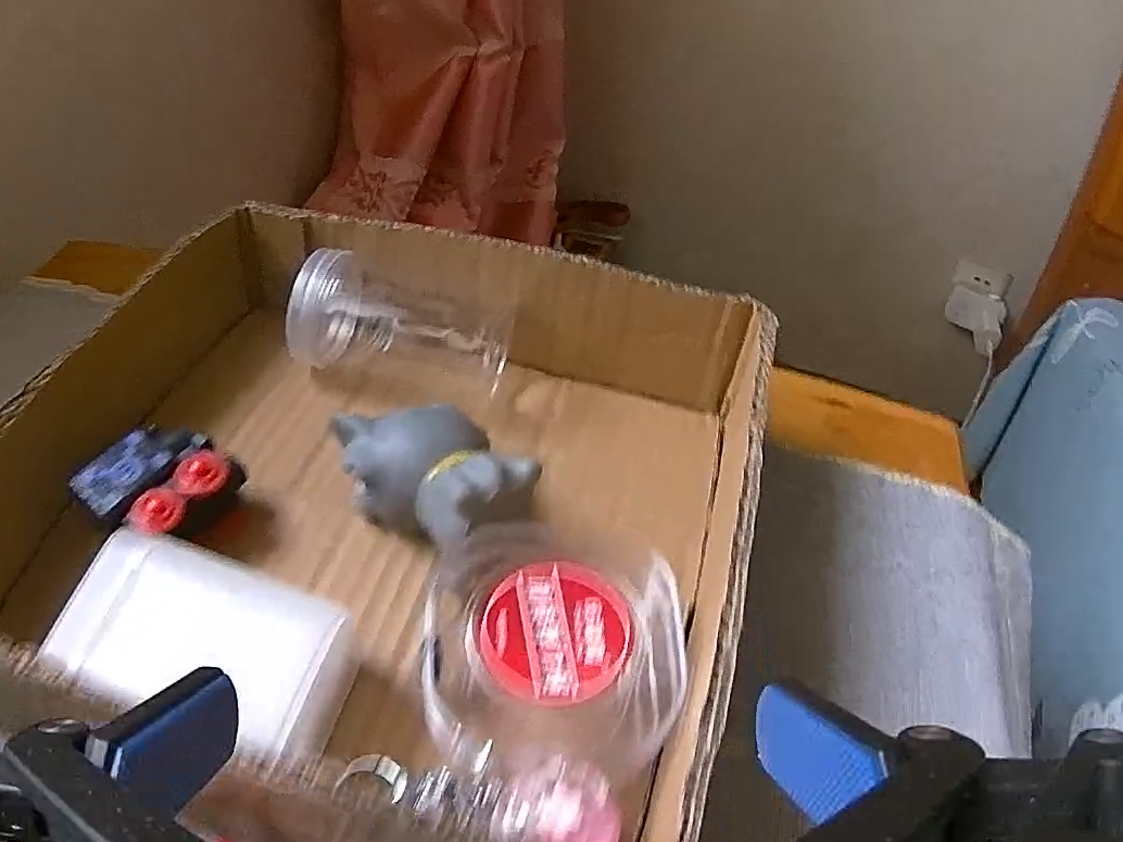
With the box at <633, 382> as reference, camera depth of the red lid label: closer.
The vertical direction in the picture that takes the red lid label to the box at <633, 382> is up.
